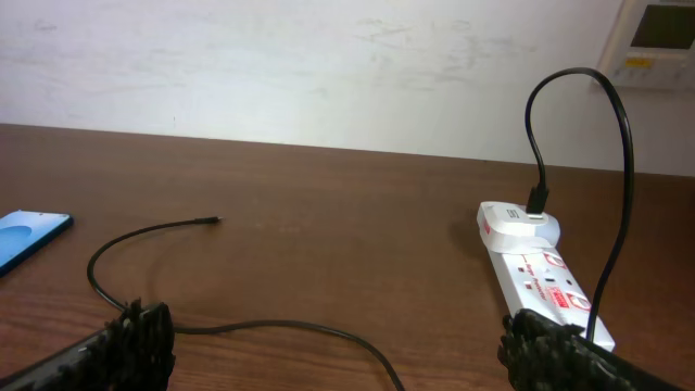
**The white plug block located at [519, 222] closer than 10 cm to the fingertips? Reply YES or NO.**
NO

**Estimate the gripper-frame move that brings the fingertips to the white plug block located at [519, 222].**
16.9 cm right, 9.6 cm down, 23.0 cm forward

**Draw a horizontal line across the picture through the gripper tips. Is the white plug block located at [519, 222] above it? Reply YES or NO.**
YES

